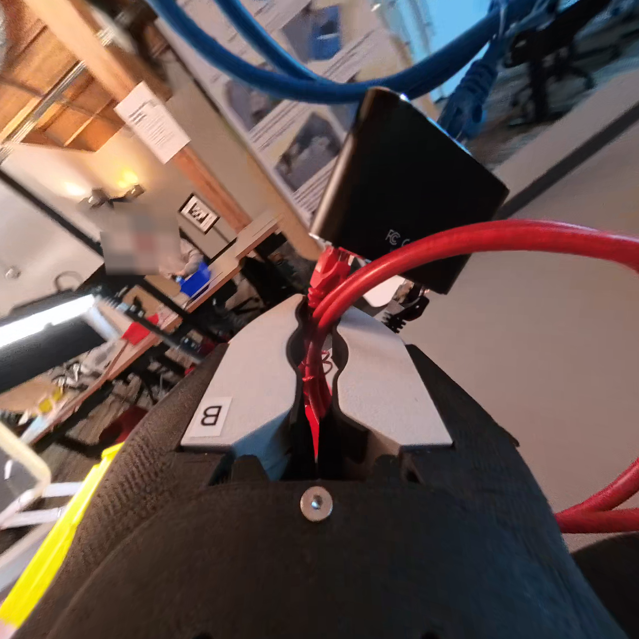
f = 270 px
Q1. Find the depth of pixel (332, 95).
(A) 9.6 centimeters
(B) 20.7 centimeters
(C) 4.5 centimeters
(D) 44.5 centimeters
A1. A

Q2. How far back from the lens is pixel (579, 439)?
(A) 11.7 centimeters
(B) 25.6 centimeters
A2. B

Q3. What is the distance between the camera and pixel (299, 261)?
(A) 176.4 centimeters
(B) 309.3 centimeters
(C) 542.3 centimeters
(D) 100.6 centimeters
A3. B

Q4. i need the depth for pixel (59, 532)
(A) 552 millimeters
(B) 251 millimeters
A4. A

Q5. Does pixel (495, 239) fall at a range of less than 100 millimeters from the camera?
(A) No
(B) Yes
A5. B

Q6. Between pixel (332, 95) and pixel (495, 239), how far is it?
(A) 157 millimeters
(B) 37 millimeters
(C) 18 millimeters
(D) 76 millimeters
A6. D

